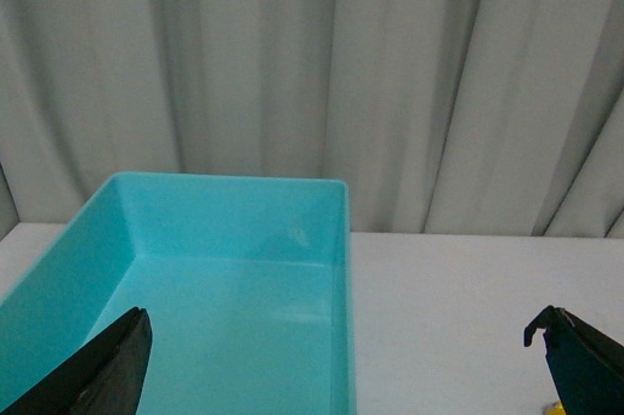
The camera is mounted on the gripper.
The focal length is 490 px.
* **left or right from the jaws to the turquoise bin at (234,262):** left
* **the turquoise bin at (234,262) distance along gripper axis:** 14 inches
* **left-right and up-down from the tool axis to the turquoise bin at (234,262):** left: 3 inches, down: 10 inches
